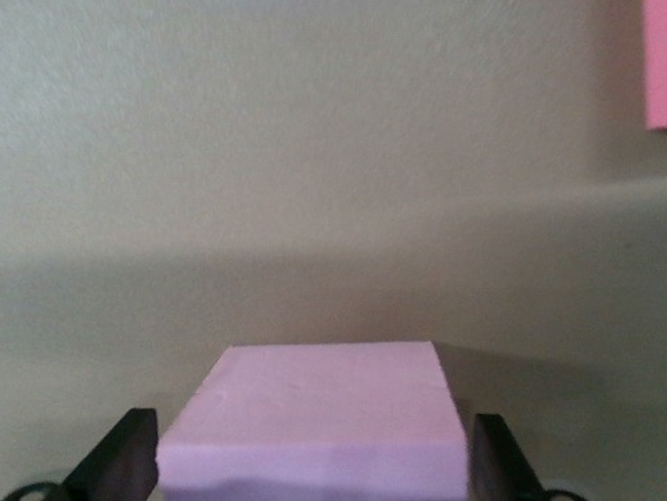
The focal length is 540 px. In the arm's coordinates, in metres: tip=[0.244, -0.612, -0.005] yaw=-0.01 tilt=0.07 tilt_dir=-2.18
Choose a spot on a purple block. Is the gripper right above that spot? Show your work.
Purple block: pixel (313, 453)
Spot straight below the gripper: (316, 438)
Gap right in the picture ≈ 0.006 m
Gap up in the picture ≈ 0.027 m (as if seen from straight overhead; perspective puts the point's pixel below the landing spot)
Picture right, in the arm's axes = (cos(yaw), sin(yaw)) = (cos(-0.01), sin(-0.01)) = (1.000, -0.010)
Picture up, in the arm's axes = (-sin(yaw), cos(yaw)) = (0.010, 1.000)
Move = gap right · picture right + gap up · picture up = 0.006 · (1.000, -0.010) + 0.027 · (0.010, 1.000) = (0.006, 0.027) m
Goal = tip + move = (0.244, -0.612) + (0.006, 0.027) = (0.250, -0.585) m
Distance to move = √(0.006² + 0.027²) = 0.028 m
Lined up (within 0.02 m)? 0.028 ≥ 0.02, so no
